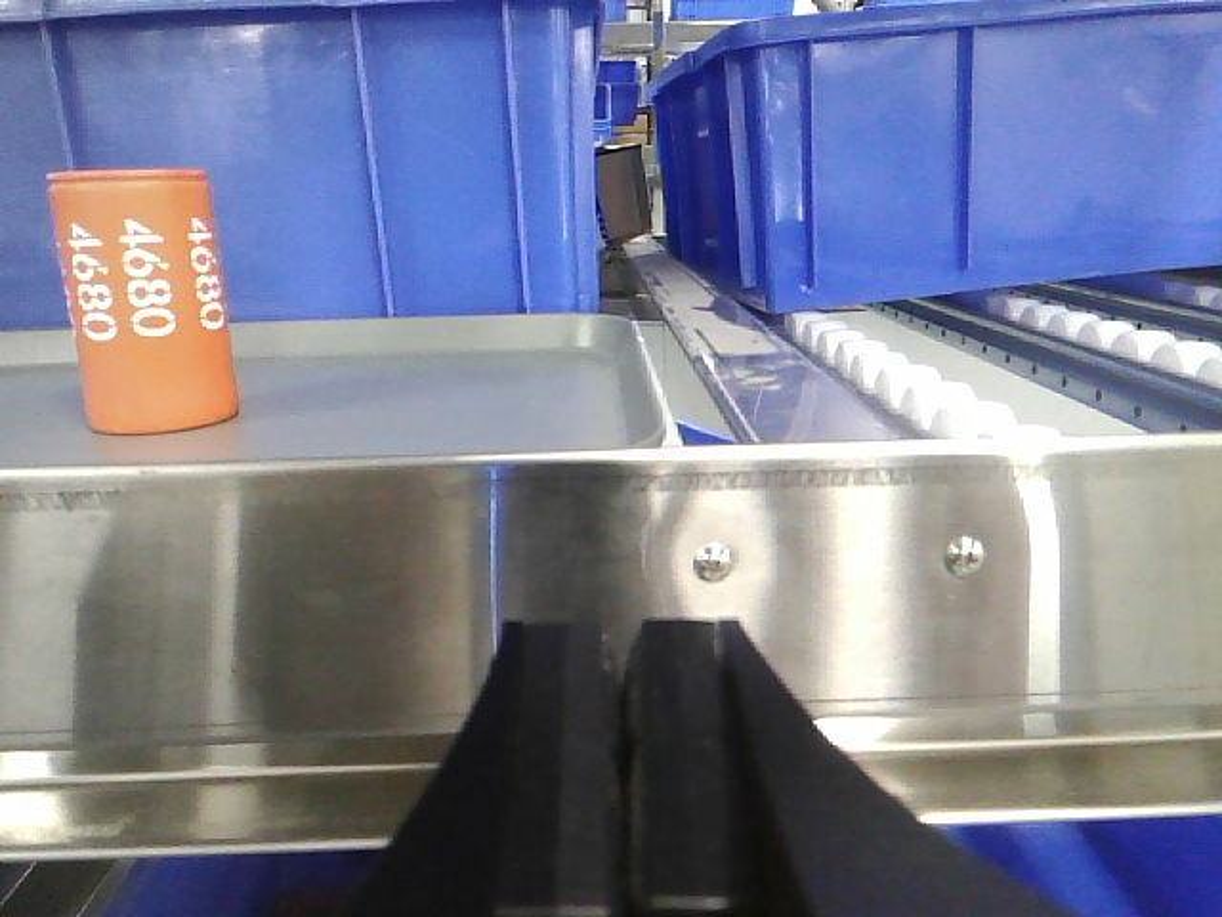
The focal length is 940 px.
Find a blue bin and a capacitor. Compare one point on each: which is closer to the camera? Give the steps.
Blue bin: pixel (955, 136), depth ~ 59.8 cm
Capacitor: pixel (155, 297), depth ~ 29.9 cm
Compare the depths: 29.9 < 59.8
Answer: capacitor
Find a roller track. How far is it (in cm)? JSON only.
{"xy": [917, 373], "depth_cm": 41.2}
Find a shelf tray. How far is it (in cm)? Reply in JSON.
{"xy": [438, 381], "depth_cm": 38.6}
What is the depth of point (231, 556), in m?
0.209
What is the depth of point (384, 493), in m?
0.206
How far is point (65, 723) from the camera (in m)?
0.215
